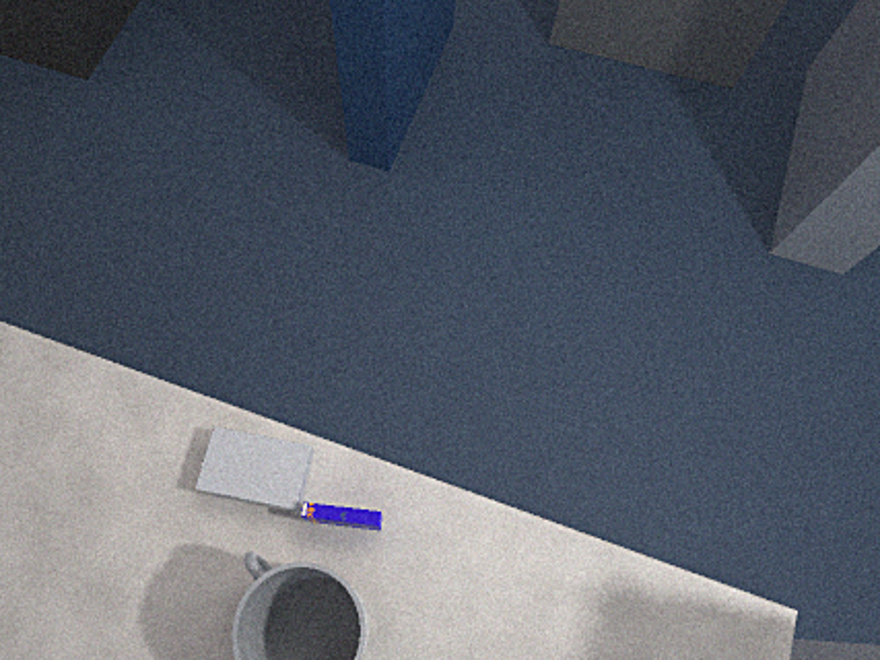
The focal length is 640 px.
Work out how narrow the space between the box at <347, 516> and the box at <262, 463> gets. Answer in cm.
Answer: 0.8
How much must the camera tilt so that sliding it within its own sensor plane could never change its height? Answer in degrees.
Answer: 24
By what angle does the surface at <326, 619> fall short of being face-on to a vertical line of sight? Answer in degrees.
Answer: 0
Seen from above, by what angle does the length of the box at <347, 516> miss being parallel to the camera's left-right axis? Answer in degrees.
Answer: 5
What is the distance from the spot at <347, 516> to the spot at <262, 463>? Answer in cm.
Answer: 9.5
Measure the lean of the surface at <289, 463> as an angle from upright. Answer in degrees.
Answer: 90
